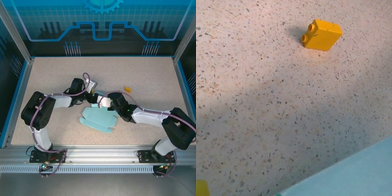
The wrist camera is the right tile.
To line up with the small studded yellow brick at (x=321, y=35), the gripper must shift right.
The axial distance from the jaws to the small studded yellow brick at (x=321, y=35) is 18.6 centimeters.
